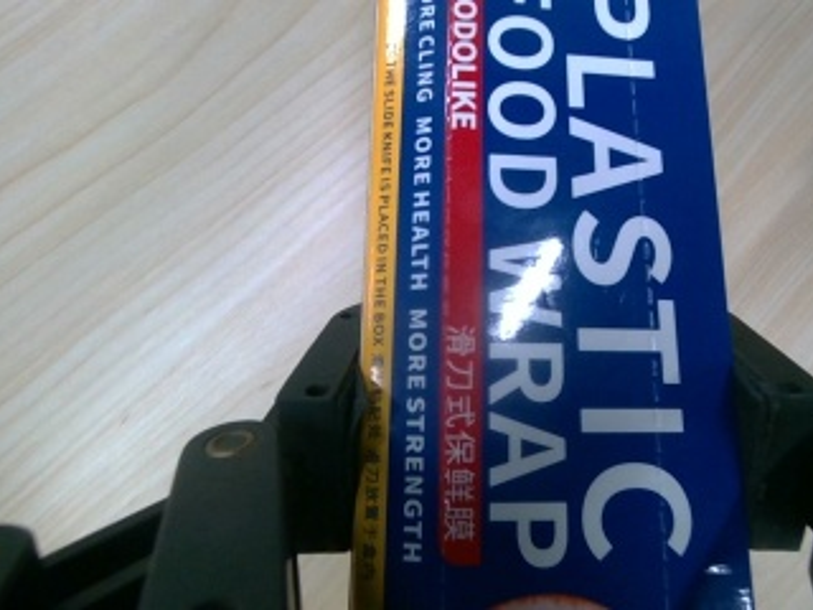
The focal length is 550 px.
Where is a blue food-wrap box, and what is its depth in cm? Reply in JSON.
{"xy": [552, 476], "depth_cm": 7.7}
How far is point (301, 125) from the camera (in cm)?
20.0
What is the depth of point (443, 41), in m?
0.10
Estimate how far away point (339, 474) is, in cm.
7.4
